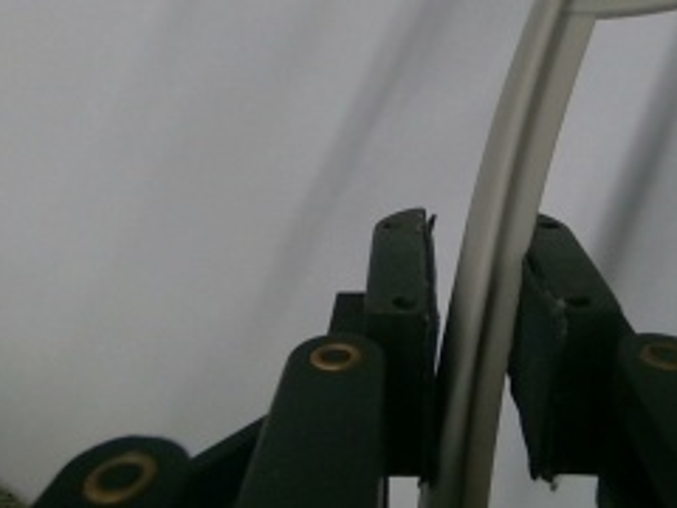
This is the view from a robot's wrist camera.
- Guess how far point <306, 131> is from the lens. Report lengths in centimeters. Return JSON.
- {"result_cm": 21.5}
- Could you estimate how far point <308, 464> is from the camera (centimeters)? Return JSON.
- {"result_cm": 5.8}
- At what distance from the camera does point <119, 153> appear (centimeters)? Return JSON.
- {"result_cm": 23.7}
- depth check: point <286, 60> vs point <590, 122>, which is farther
Return JSON.
- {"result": "point <286, 60>"}
- Depth to point <537, 244>, please. Report lengths in centimeters. Return JSON.
- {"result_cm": 9.0}
- In this picture, how far from the camera is point <97, 323> (centimeters)? Return JSON.
- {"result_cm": 22.6}
